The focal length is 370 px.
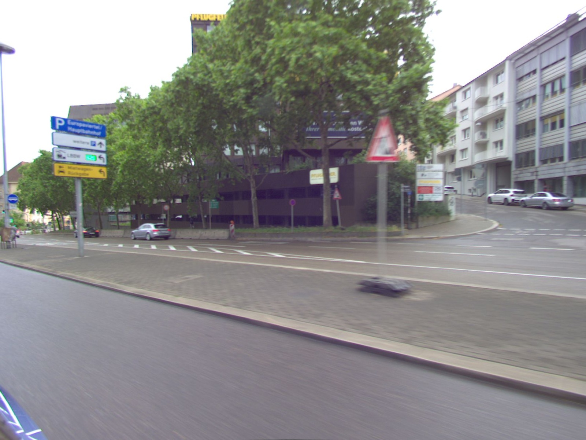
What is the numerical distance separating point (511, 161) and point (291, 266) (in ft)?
139

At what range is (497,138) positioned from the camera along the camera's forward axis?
45.7 meters

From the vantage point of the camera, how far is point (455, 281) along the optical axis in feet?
24.6

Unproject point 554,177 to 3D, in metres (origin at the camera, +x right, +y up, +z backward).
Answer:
(26.91, 4.22, -37.47)

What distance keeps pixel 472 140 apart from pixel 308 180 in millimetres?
29192

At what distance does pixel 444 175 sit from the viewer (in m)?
27.0

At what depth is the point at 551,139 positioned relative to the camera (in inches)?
1455

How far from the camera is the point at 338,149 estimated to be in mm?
37712

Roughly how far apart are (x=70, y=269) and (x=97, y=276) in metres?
2.41

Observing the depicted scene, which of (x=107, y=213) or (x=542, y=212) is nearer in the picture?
(x=542, y=212)

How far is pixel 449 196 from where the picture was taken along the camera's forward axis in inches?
1052

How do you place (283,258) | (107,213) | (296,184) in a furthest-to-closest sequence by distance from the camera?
1. (107,213)
2. (296,184)
3. (283,258)

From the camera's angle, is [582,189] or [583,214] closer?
[583,214]

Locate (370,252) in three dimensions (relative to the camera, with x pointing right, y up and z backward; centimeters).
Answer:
(318, -129, -1484)

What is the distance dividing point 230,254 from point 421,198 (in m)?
17.1

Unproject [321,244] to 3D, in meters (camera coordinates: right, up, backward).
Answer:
(1.65, -1.35, -21.10)

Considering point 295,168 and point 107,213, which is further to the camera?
point 107,213

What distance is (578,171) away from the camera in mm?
33510

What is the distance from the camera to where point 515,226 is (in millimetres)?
22848

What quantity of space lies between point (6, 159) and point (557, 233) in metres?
31.5

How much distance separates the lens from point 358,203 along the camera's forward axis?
30117 millimetres

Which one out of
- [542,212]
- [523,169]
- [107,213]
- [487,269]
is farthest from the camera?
[107,213]

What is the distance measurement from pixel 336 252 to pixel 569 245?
9.59 meters
